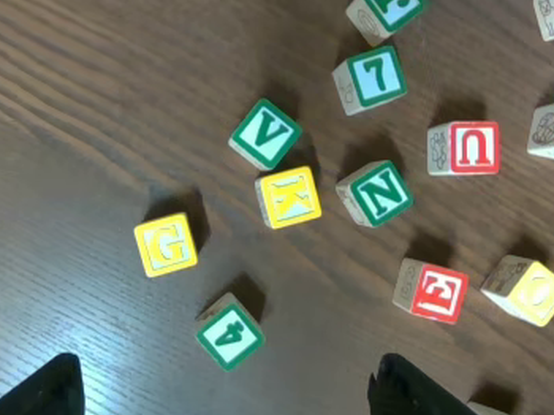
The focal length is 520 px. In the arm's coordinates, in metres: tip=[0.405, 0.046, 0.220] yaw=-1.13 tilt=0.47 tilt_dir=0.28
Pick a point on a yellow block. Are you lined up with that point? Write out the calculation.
Yellow block: at (165, 239)
Going straight down, the gripper lands at: (194, 263)
Offset right in the image ≈ -0.016 m
Offset up in the image ≈ 0.013 m
Image right, in the arm's axes = (cos(yaw), sin(yaw)) = (cos(-1.13), sin(-1.13)) = (0.427, -0.904)
Image up, in the arm's axes = (-sin(yaw), cos(yaw)) = (0.904, 0.427)
Move = offset right × image right + offset up × image up = -0.016 × (0.427, -0.904) + 0.013 × (0.904, 0.427) = (0.005, 0.020) m
Goal = tip + move = (0.405, 0.046) + (0.005, 0.020) = (0.410, 0.066) m
Length of the move = √(0.005² + 0.020²) = 0.021 m
Lined up (within 0.02 m)? 0.021 ≥ 0.02, so no
